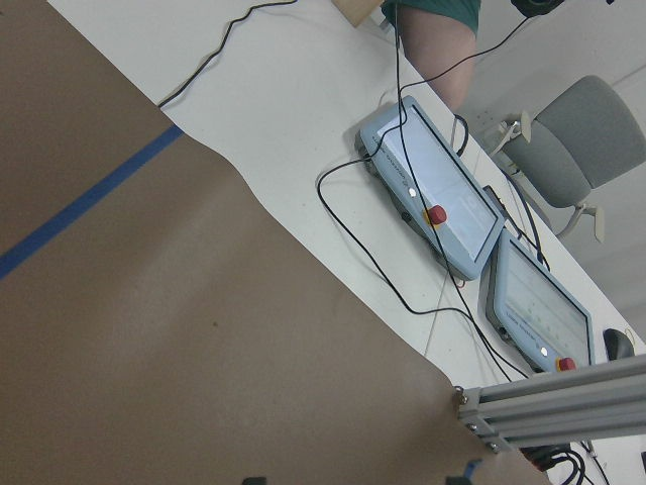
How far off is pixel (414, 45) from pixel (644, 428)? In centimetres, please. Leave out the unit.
98.0
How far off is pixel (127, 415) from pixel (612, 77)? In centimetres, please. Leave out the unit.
227.8
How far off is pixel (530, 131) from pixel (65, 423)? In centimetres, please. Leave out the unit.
188.0
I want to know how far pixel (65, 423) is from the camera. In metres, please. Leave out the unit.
0.253
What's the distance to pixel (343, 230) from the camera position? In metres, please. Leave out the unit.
0.634
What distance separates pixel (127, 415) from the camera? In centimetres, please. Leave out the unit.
27.4
